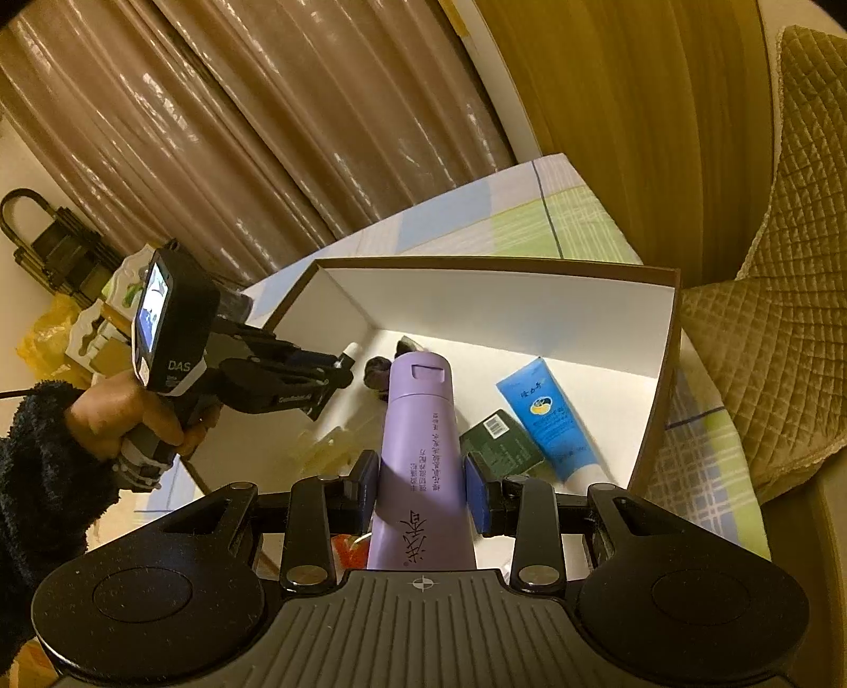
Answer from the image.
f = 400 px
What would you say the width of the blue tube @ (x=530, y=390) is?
For the blue tube @ (x=530, y=390), the width is 36 mm.
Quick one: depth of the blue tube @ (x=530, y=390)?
The blue tube @ (x=530, y=390) appears at a camera distance of 312 mm.
